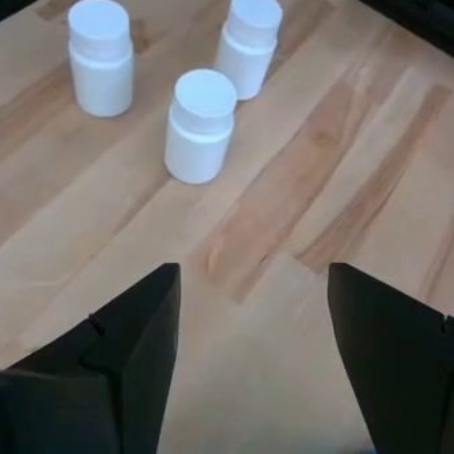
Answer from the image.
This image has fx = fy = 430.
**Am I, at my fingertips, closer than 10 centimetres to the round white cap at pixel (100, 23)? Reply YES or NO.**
NO

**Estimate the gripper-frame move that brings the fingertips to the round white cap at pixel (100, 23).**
8.3 centimetres to the left, then 7.2 centimetres up, then 18.3 centimetres forward

